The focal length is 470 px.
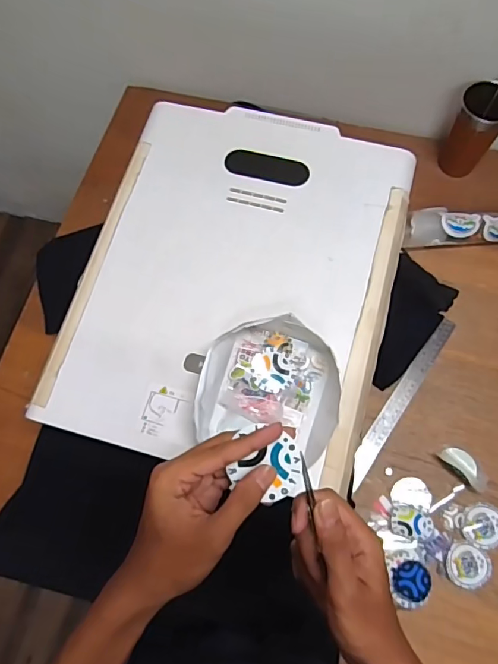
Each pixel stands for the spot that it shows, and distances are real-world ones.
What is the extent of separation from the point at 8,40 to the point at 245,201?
1.456m

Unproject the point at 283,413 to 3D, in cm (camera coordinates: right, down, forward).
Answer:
(4.1, 9.6, 56.0)

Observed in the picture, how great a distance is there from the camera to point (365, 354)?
590mm

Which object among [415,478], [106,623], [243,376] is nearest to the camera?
[106,623]

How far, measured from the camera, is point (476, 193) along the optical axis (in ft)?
2.814

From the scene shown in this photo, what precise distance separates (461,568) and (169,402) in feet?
1.510

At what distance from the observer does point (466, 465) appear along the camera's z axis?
686 mm

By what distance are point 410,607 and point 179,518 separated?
47.8cm

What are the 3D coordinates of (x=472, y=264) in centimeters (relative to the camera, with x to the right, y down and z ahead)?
(38.7, -11.7, 81.6)

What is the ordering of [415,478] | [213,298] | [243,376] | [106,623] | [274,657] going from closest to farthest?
[106,623], [274,657], [243,376], [213,298], [415,478]

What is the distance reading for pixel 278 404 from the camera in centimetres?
56.3

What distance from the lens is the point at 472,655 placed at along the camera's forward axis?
2.025 feet

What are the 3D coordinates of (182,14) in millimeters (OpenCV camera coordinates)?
(-145, -691, 1027)

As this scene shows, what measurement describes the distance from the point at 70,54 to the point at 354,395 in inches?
67.88

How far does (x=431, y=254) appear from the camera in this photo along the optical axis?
833mm

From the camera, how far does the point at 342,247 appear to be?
2.076ft

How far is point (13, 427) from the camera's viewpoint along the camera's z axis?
75.0 centimetres

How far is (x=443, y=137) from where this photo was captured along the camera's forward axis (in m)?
0.858

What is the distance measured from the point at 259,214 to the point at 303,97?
19.76 inches

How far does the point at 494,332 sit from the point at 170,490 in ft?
2.080

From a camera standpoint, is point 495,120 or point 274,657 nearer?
point 274,657

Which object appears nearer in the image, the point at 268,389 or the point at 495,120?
the point at 268,389
